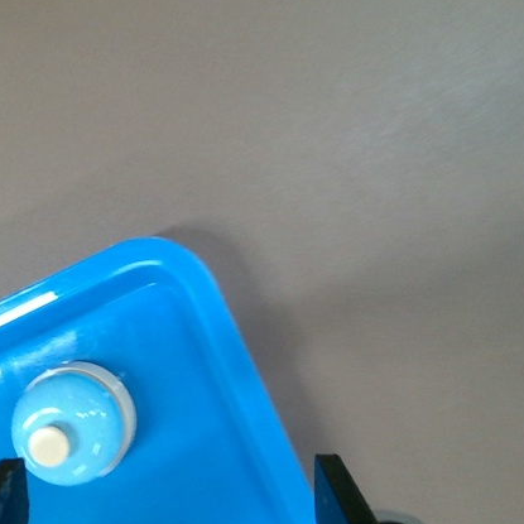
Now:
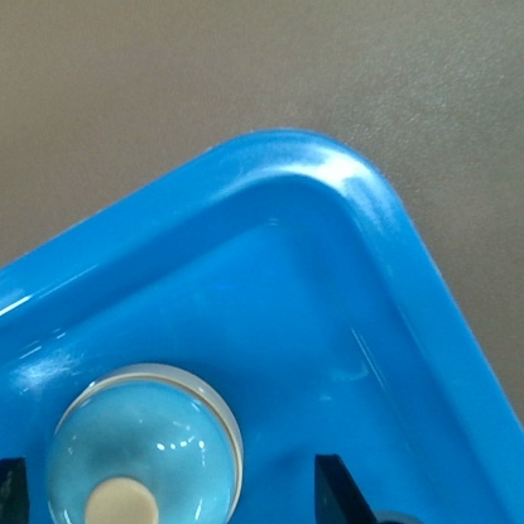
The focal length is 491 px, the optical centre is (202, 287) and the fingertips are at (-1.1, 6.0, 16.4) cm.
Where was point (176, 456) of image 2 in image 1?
[87, 418]
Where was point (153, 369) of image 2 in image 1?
[84, 366]
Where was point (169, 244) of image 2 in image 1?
[91, 295]
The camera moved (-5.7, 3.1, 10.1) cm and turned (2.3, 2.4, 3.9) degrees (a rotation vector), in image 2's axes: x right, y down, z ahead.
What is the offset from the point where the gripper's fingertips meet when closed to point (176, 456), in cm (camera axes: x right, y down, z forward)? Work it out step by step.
Match in image 1: (87, 418)
Lens distortion: small
Without the rotation = (87, 418) rotated by (-2.3, -2.4, -3.9) degrees = (74, 449)
Parallax in x = 74 - 176 = -102 px
Pixels from centre = 74 - 202 = -128 px
Depth = (focal length · move right - pixels from centre · move ahead) / parallax = (491 · (-5.7) - (-128) · 10.1) / (-102) = (-2798.7 - (-1292.8)) / (-102) = -1505.9 / (-102) = 14.8 cm
Right of the camera = (x - centre x) · depth / focal length = (176 - 202) · 14.8 / 491 = -0.8 cm
Down from the camera = (y - centre y) · depth / focal length = (456 - 287) · 14.8 / 491 = 5.1 cm
From the fingertips = (right, down, depth) - fingertips = (-0.8, 5.1, 14.8) - (-1.1, 6.0, 16.4) = (0.3, -0.9, -1.6) cm
Between the fingers? maybe
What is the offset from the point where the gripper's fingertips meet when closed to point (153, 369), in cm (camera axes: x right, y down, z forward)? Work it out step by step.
Match in image 1: (84, 366)
Lens distortion: small
Without the rotation = (84, 366) rotated by (-2.3, -2.4, -3.9) degrees = (67, 396)
Parallax in x = 67 - 153 = -86 px
Pixels from centre = 67 - 202 = -135 px
Depth = (focal length · move right - pixels from centre · move ahead) / parallax = (491 · (-5.7) - (-135) · 10.1) / (-86) = (-2798.7 - (-1363.5)) / (-86) = -1435.2 / (-86) = 16.7 cm
Right of the camera = (x - centre x) · depth / focal length = (153 - 202) · 16.7 / 491 = -1.7 cm
Down from the camera = (y - centre y) · depth / focal length = (369 - 287) · 16.7 / 491 = 2.8 cm
From the fingertips = (right, down, depth) - fingertips = (-1.7, 2.8, 16.7) - (-1.1, 6.0, 16.4) = (-0.6, -3.2, 0.3) cm
Between the fingers? no
